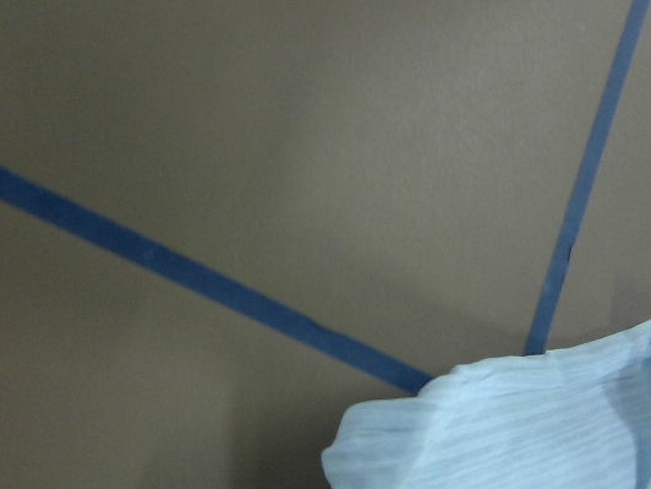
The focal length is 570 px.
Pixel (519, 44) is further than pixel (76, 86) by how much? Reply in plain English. Around 7 cm deeper.
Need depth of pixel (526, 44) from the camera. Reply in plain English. Maybe 25 cm.
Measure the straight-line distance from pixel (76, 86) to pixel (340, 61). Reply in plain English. Around 10 cm, point to point.
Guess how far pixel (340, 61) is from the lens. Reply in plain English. It's 22 cm away.
